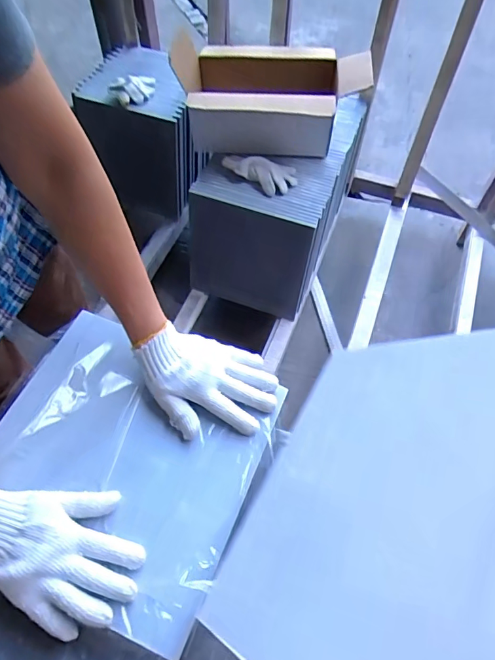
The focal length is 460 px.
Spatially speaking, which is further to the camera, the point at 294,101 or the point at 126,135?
the point at 126,135

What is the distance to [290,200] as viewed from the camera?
106.9 centimetres

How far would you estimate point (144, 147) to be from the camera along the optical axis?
4.579 ft

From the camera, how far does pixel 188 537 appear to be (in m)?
0.484

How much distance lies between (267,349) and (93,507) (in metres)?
0.809

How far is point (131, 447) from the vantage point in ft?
1.708

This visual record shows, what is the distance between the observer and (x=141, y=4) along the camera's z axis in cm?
150.6

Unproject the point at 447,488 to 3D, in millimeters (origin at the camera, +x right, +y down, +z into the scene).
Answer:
(145, 115, 331)

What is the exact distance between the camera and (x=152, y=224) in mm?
1591

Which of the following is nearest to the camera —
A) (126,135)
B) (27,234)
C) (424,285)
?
(27,234)

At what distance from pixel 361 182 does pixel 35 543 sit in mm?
1513

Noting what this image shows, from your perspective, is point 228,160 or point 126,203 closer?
point 228,160

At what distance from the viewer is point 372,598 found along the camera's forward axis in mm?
313

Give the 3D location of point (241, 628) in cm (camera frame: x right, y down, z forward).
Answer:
(-0.5, 24.0, 36.8)

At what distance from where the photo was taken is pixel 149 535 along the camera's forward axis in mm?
484

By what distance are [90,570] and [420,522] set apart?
318 millimetres

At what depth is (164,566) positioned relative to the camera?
18.46 inches

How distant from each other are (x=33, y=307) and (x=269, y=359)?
0.577 meters

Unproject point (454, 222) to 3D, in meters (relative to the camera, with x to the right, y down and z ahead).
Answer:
(0.724, -0.376, 1.598)

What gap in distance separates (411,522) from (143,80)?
145.2 cm

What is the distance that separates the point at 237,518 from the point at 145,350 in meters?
0.217

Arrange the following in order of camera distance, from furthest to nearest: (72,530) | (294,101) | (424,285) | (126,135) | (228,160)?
(424,285), (126,135), (228,160), (294,101), (72,530)

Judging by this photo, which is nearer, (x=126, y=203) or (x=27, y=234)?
(x=27, y=234)
